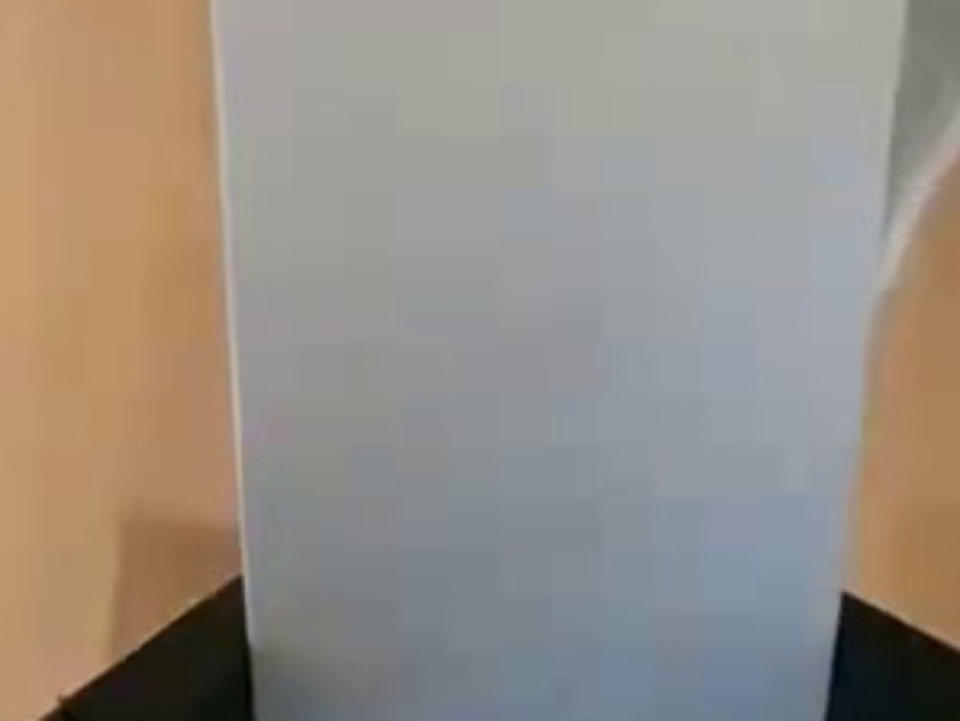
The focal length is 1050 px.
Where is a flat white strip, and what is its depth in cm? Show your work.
Pixel: (542, 362)
Opposite edges: (243, 457), (855, 457)
Size in the image = 855 - 243 = 612 px
Actual size ≈ 5.1 cm
Distance = focal length * actual size / size in the image = 1050 * 5.1 / 612 = 8.8 cm
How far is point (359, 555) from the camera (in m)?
0.088
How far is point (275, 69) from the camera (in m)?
0.081
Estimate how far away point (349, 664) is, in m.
0.089
